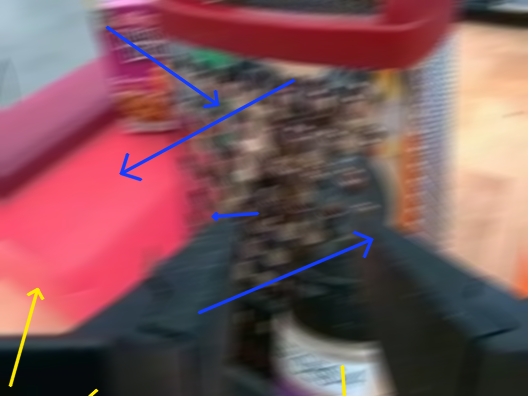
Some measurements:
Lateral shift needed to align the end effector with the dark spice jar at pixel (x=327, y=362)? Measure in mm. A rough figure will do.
Right by 18 millimetres.
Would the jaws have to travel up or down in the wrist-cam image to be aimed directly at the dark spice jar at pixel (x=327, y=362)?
Down.
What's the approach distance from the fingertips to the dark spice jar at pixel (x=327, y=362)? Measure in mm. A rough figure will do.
38 millimetres.
